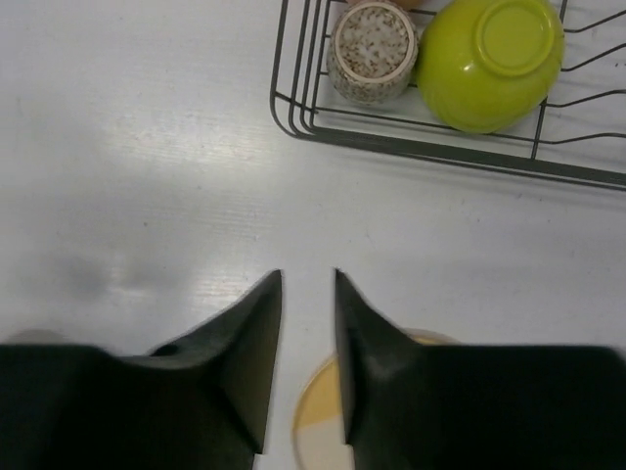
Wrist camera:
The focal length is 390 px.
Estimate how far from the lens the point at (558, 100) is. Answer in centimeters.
~34.0 cm
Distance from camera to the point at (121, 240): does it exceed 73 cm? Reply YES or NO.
NO
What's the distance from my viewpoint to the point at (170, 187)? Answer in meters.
~0.361 m
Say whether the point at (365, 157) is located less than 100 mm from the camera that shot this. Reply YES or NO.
NO
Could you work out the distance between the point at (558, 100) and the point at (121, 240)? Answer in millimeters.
~424 mm
